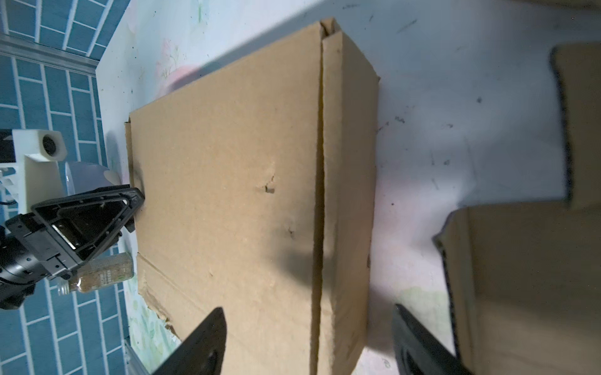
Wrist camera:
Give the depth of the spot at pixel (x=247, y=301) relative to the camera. 0.130 m
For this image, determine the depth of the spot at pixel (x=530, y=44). 0.088 m
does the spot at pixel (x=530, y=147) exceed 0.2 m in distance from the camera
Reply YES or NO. NO
